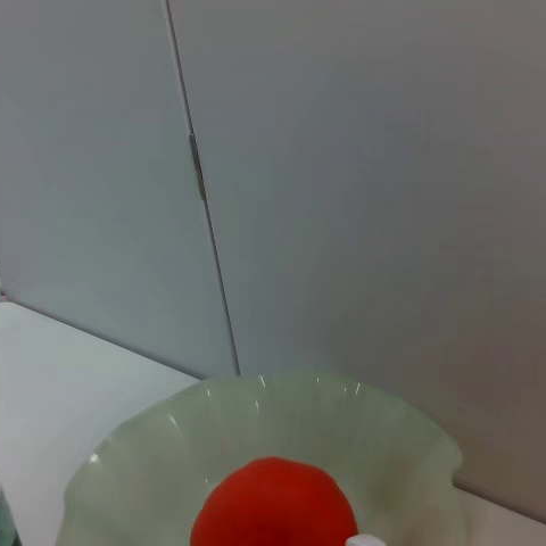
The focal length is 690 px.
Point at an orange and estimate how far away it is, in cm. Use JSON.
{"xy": [271, 505], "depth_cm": 34.0}
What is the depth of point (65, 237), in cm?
66.5
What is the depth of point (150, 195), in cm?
53.5
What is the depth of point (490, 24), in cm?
30.4
